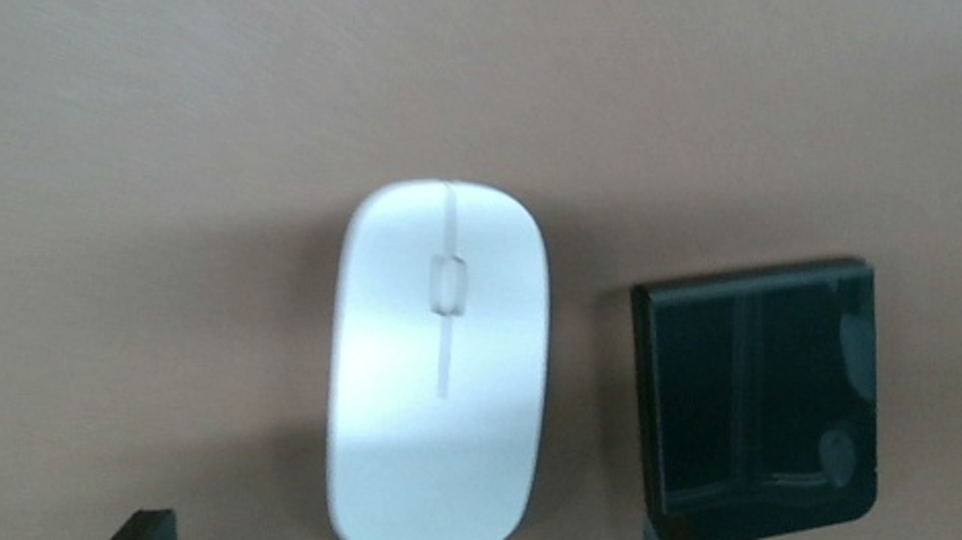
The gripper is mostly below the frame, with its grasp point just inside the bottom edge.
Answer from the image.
### Relative to the gripper, how far over to the left or right is the white oval mouse at <439, 371>?
right: 0.4 cm

### For the gripper to line up with the white oval mouse at <439, 371>, what vertical move in the tool frame is needed?
up: 1.9 cm

### How far in front of the end effector tip, along its axis, is the white oval mouse at <439, 371>?
5.6 cm

